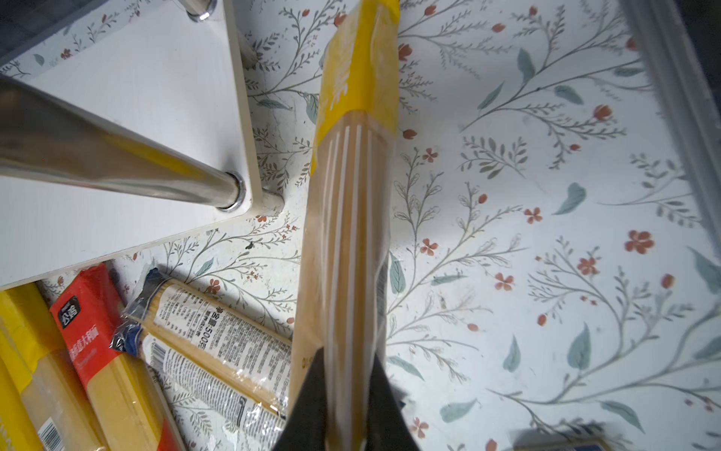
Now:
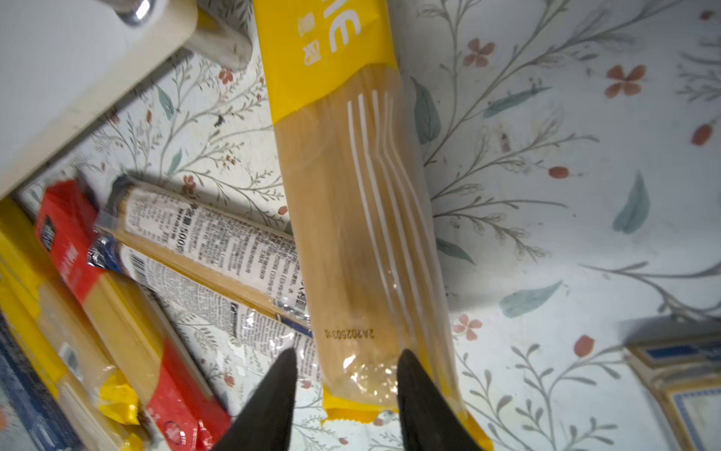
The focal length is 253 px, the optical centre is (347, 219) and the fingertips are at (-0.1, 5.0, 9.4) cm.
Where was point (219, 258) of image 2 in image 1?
[236, 358]
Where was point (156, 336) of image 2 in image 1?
[155, 419]
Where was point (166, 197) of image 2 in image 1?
[195, 298]
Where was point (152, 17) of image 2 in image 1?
[240, 207]
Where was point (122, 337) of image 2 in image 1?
[123, 418]
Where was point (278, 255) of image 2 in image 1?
[285, 362]
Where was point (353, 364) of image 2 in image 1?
out of view
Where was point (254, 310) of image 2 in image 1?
[260, 405]
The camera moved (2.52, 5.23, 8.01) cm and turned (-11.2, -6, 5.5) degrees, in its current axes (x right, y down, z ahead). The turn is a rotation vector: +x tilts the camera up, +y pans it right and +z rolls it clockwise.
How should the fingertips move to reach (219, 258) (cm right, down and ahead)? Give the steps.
In image 1: (236, 358)
Lens distortion: small
Corrected for the turn = (236, 358) rotated by (11.2, 6, -5.5) degrees = (284, 303)
Parallax in x = 284 − 219 = 65 px
Pixels from centre = 284 − 347 = -63 px
Depth = (focal length × move right − pixels from centre × move ahead) ÷ parallax = (253 × 2.52 − (-63) × 8.01) ÷ 65 = (637.56 − (-504.63)) ÷ 65 = 1142.19 ÷ 65 = 17.6 cm
Right of the camera ≈ -8.9 cm
Down from the camera ≈ 2.5 cm
Offset = (right, down, depth) − fingertips = (-8.9, 2.5, 17.6) − (-0.1, 5.0, 9.4) = (-8.8, -2.5, 8.2) cm
Between the fingers? no
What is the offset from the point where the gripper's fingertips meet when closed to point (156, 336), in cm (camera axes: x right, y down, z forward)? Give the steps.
In image 1: (155, 419)
Lens distortion: small
Corrected for the turn = (155, 419) rotated by (11.2, 6, -5.5) degrees = (227, 352)
Parallax in x = 227 − 156 = 71 px
Pixels from centre = 227 − 347 = -120 px
Depth = (focal length × move right − pixels from centre × move ahead) ÷ parallax = (253 × 2.52 − (-120) × 8.01) ÷ 71 = (637.56 − (-961.2)) ÷ 71 = 1598.76 ÷ 71 = 22.5 cm
Right of the camera ≈ -17.0 cm
Down from the camera ≈ 9.8 cm
Offset = (right, down, depth) − fingertips = (-17.0, 9.8, 22.5) − (-0.1, 5.0, 9.4) = (-16.9, 4.8, 13.1) cm
Between the fingers? no
